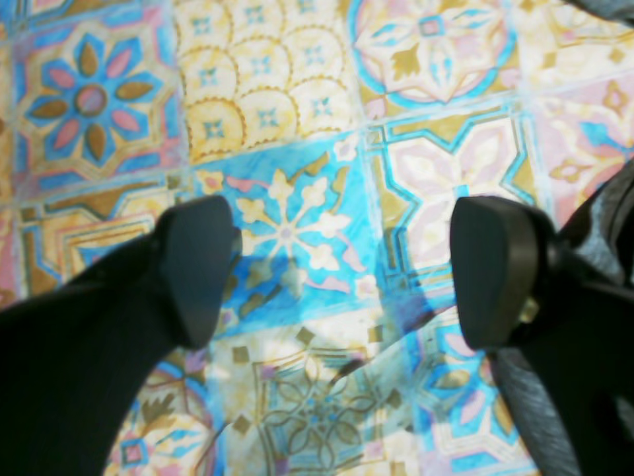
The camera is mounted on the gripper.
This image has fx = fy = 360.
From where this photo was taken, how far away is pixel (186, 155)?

Depth: 18.8 cm.

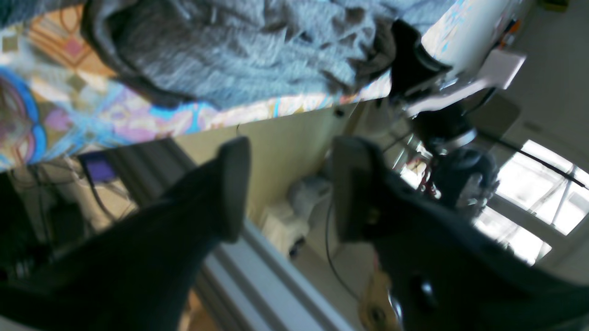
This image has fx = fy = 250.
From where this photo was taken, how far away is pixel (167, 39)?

Depth: 13.2 cm.

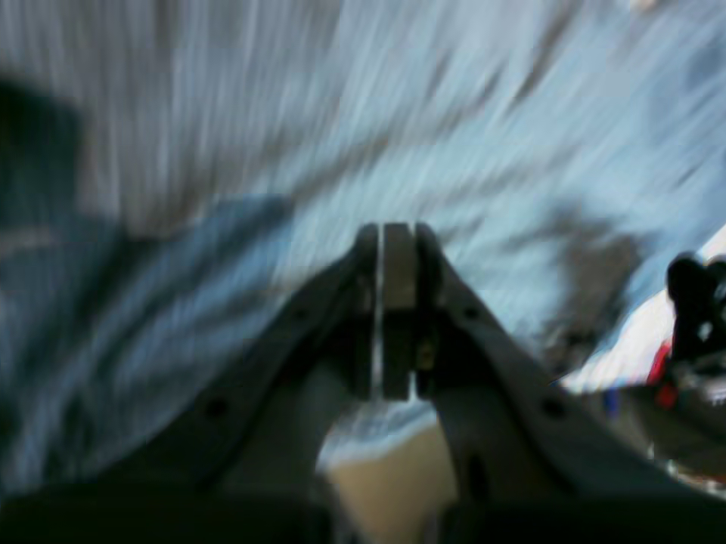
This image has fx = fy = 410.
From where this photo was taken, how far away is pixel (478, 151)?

Depth: 21.7 cm.

